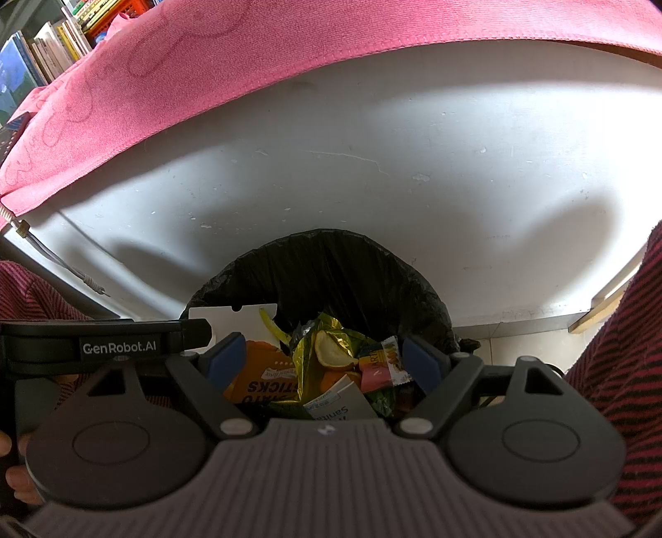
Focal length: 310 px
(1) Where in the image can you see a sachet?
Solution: [344, 402]
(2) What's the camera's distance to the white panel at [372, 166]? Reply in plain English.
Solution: 26.1 centimetres from the camera.
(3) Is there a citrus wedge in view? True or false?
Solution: True
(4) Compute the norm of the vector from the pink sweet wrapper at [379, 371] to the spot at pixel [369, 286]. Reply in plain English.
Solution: They're about 9.4 centimetres apart.
